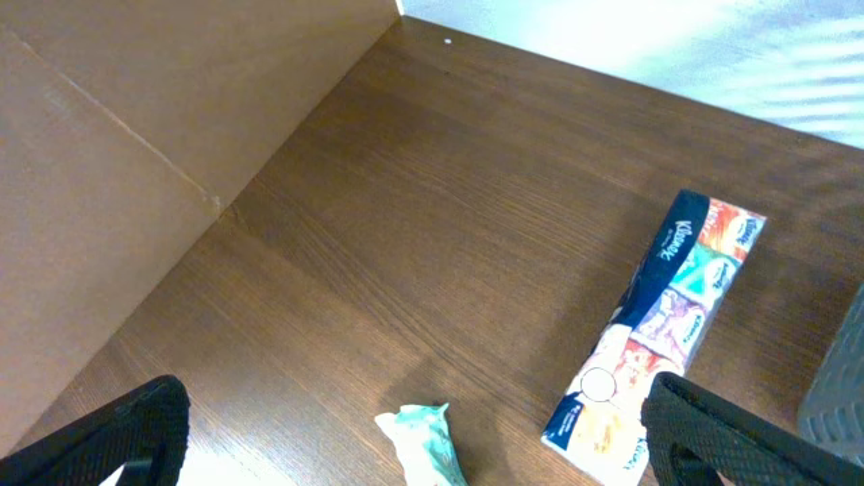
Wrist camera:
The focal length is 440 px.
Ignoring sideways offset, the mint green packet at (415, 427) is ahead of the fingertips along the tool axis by 0.20 metres.
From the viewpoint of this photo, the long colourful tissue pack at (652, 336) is 0.36 metres away.
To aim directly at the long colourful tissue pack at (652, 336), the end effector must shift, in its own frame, down.
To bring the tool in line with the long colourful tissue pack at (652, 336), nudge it right.
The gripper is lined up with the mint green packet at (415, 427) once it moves 0.02 metres to the left and 0.24 metres down.
